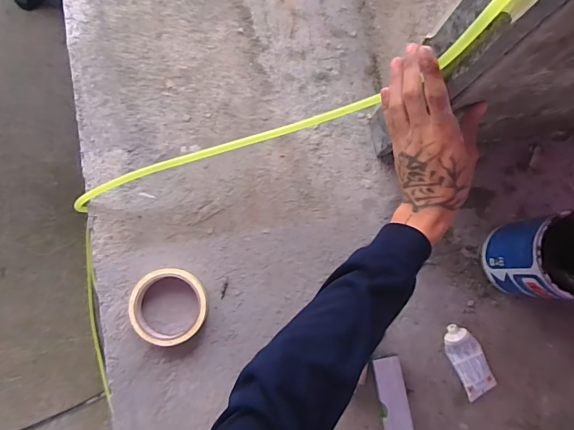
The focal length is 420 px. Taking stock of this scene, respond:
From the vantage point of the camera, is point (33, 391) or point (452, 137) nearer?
point (452, 137)

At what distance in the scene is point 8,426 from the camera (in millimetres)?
1155

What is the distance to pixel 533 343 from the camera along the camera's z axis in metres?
0.574

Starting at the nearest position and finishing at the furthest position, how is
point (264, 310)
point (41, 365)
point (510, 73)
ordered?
point (510, 73) < point (264, 310) < point (41, 365)

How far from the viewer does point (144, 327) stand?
51.9 centimetres

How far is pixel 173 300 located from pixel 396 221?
12.03 inches

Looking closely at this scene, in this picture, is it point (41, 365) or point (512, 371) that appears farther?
point (41, 365)

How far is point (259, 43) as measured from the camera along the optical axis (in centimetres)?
60.4

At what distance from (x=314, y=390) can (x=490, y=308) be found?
13.78 inches

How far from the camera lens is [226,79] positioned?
593mm

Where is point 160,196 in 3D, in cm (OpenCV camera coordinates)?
(-17.0, -2.5, 56.1)

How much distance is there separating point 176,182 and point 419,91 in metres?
0.331

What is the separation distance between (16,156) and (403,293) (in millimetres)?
1256

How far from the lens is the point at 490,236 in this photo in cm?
58.1

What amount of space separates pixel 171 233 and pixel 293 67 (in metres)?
0.291

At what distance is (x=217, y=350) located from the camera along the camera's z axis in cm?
54.0

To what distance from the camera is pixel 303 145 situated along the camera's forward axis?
0.584m

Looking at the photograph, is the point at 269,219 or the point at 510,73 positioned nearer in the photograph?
the point at 510,73

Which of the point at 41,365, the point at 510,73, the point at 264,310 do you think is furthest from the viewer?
the point at 41,365

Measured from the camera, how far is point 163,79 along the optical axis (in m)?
0.585

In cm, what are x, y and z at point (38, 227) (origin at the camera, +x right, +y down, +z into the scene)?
(-74.8, 3.7, 125.5)

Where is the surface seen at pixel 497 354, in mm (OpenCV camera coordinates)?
(284, 189, 571)

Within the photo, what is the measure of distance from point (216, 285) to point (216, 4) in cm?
40.4
